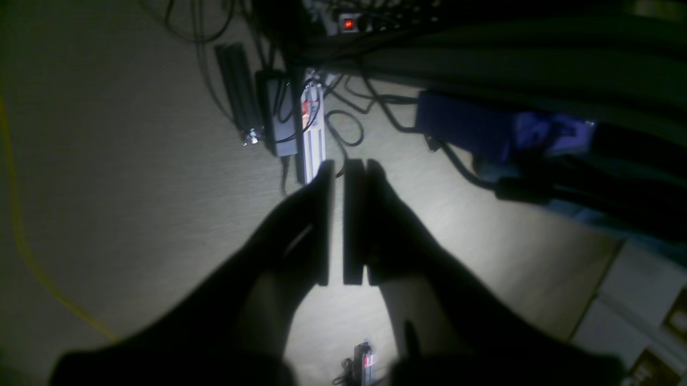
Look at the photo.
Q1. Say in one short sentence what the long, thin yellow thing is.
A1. It is a yellow cable or cord lying on the floor.

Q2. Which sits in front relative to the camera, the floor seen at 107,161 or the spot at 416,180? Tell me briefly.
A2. The floor seen at 107,161 is nearer.

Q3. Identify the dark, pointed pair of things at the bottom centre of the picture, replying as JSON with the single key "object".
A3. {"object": "gripper fingers"}

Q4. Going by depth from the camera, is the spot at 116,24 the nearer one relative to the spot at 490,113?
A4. No

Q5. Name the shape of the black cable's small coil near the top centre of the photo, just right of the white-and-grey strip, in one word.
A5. Loop

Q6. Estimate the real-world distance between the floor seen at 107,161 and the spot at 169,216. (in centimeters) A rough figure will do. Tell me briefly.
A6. Around 19 cm, point to point.

